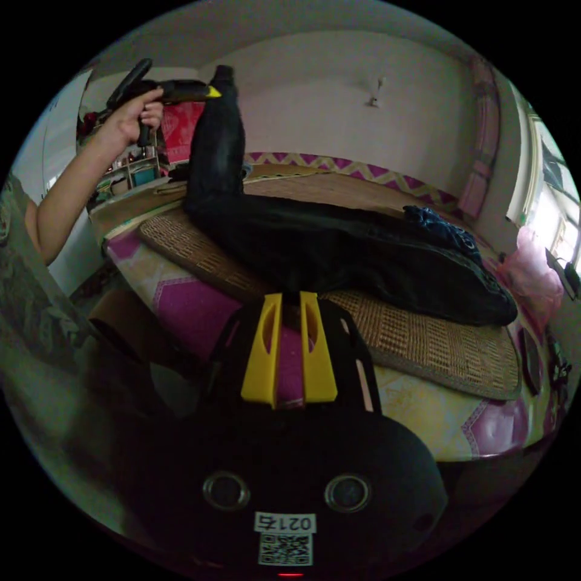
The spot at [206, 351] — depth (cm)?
16.6 centimeters
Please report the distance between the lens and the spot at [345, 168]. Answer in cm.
149.2 centimeters
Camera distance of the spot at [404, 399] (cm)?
13.4 centimeters
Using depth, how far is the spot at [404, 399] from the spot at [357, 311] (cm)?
11.7 centimeters
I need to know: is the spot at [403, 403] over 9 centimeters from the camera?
Yep
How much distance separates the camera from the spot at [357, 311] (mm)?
204 millimeters
